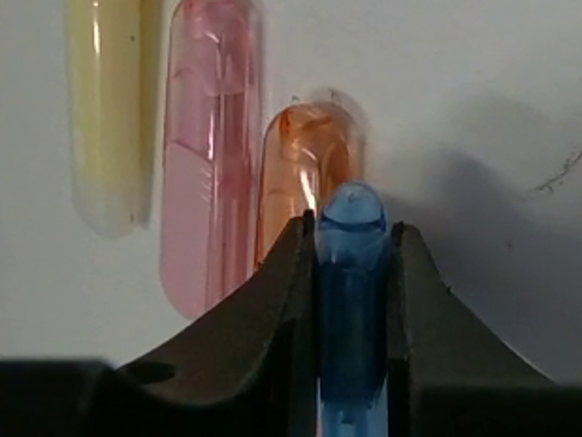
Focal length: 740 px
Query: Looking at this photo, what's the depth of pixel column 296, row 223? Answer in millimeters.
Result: 144 mm
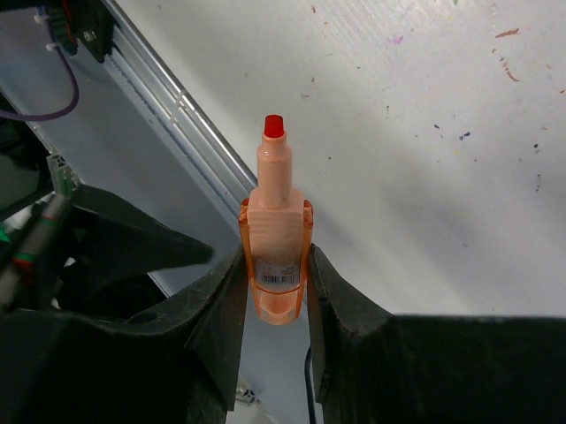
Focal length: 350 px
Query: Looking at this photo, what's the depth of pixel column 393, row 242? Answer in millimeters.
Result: 264 mm
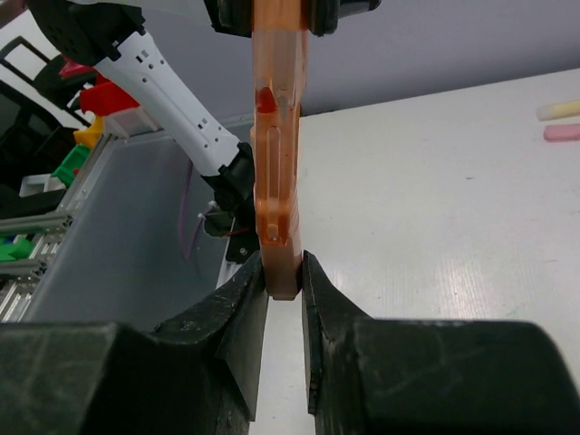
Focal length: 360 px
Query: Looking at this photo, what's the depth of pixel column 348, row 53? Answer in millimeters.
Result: 685 mm
